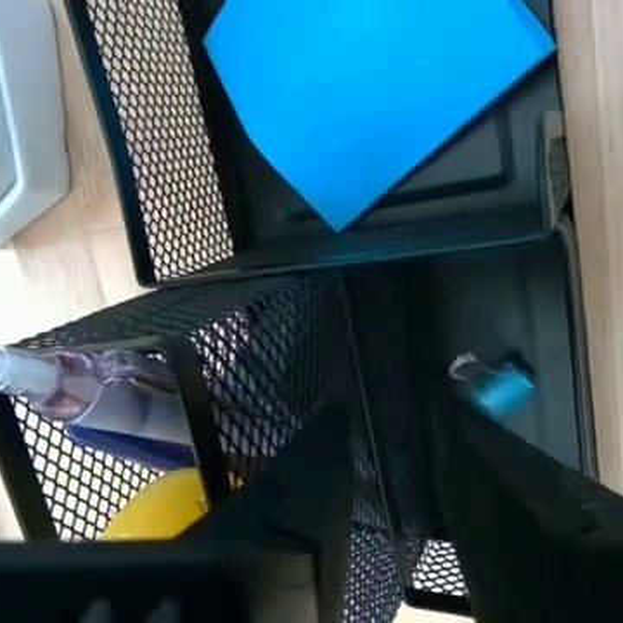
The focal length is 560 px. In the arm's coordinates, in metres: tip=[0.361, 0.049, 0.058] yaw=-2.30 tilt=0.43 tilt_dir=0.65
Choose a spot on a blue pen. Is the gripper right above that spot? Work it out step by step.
Blue pen: at (492, 385)
Where the gripper would land: (460, 329)
Offset right in the image ~ 0.010 m
Offset up in the image ~ -0.016 m
Image right, in the arm's axes = (cos(yaw), sin(yaw)) = (cos(-2.30), sin(-2.30)) = (-0.666, -0.746)
Image up, in the arm's axes = (-sin(yaw), cos(yaw)) = (0.746, -0.666)
Move = offset right * image right + offset up * image up = 0.010 * (-0.666, -0.746) + (-0.016) * (0.746, -0.666) = (-0.019, 0.003) m
Target = tip + move = (0.361, 0.049) + (-0.019, 0.003) = (0.342, 0.052) m
Length of the move = sqrt((-0.019)**2 + 0.003**2) = 0.019 m
Lined up (within 0.02 m)? 0.019 < 0.02, so yes
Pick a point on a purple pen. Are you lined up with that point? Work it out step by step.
Purple pen: at (82, 385)
Where the gripper would land: (460, 329)
Offset right in the image ~ -0.030 m
Offset up in the image ~ 0.017 m, after correcting for the viewing angle (in raw pixels, the point is below the landing spot)
Image right, in the arm's axes = (cos(yaw), sin(yaw)) = (cos(-2.30), sin(-2.30)) = (-0.666, -0.746)
Image up, in the arm's axes = (-sin(yaw), cos(yaw)) = (0.746, -0.666)
Move = offset right * image right + offset up * image up = -0.030 * (-0.666, -0.746) + 0.017 * (0.746, -0.666) = (0.033, 0.011) m
Target = tip + move = (0.361, 0.049) + (0.033, 0.011) = (0.394, 0.060) m
Length of the move = sqrt(0.033**2 + 0.011**2) = 0.035 m
Lined up (within 0.02 m)? 0.035 >= 0.02, so no
